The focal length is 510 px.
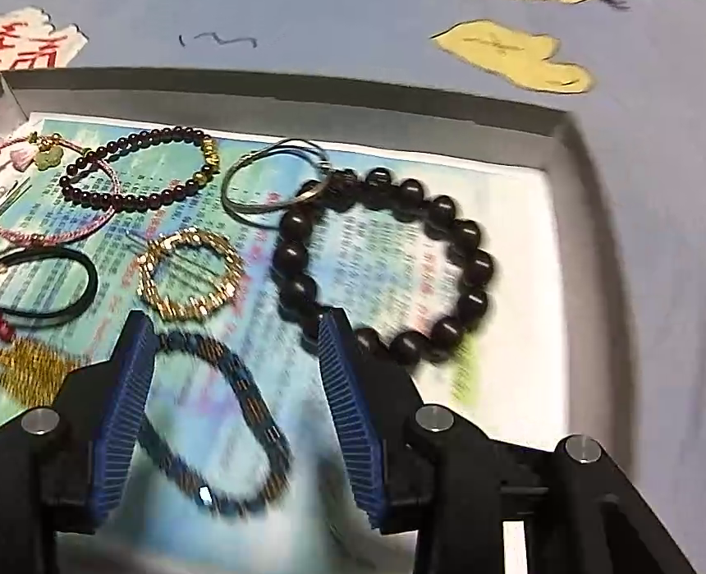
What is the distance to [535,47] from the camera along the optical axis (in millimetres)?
285

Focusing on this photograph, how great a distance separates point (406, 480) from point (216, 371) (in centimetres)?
10.3

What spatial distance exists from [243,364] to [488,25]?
0.875ft

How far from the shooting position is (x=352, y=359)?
10.7 cm

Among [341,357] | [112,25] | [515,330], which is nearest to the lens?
[341,357]

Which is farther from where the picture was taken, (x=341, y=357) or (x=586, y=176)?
(x=586, y=176)

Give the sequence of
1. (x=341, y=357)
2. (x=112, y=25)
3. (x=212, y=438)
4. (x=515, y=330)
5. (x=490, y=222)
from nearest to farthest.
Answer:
(x=341, y=357), (x=212, y=438), (x=515, y=330), (x=490, y=222), (x=112, y=25)

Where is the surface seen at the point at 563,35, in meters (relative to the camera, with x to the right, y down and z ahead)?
(0.156, -0.162, 0.299)

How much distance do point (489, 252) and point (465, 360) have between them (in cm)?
4.7

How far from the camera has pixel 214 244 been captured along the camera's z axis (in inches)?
7.49

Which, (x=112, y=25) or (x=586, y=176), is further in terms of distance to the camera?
(x=112, y=25)

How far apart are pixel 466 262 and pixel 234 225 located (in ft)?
0.30

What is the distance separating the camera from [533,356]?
17.1 centimetres

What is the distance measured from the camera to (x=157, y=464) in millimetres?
144

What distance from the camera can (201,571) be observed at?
126 mm

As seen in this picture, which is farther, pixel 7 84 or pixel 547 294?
pixel 7 84

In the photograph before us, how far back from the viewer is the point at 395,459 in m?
0.08

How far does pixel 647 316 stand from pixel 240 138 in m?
0.20

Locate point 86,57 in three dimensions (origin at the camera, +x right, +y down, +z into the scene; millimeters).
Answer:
(-164, -143, 261)

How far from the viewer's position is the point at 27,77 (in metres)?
0.21

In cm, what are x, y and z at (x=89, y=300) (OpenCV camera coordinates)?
(-9.9, 0.7, 17.3)

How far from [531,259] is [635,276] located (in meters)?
0.05

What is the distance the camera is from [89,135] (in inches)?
8.60
